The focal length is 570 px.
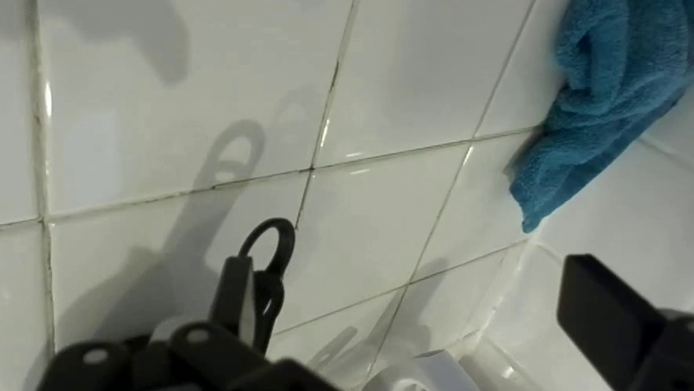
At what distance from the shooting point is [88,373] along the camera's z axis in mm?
97

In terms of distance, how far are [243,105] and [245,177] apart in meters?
0.03

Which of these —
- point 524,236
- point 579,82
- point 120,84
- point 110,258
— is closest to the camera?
point 120,84

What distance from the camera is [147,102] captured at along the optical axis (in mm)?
181

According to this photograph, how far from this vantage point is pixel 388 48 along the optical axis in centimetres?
23.7

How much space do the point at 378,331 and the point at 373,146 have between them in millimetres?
174

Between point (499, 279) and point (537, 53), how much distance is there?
223mm

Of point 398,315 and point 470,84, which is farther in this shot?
point 398,315

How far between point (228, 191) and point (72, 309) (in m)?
0.07

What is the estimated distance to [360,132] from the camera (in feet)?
0.84

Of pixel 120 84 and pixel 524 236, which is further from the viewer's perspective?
pixel 524 236

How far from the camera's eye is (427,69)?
26.0 centimetres

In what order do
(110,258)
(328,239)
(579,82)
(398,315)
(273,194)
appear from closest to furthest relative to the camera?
(110,258)
(273,194)
(328,239)
(579,82)
(398,315)

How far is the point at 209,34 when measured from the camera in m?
0.18

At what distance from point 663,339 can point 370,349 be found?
31.2cm

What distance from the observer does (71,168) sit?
178mm

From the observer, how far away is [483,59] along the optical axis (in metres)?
0.28

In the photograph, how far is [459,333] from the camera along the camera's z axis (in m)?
0.50

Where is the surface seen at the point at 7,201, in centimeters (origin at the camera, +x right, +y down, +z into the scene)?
(-10.5, 0.2, 17.0)

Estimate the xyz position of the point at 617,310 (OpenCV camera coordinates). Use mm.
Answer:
(62, 26, 137)

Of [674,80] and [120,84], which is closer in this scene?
[120,84]

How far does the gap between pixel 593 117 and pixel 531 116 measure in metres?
0.03

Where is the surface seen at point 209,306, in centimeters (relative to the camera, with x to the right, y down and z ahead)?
(-6.5, 5.3, 26.6)
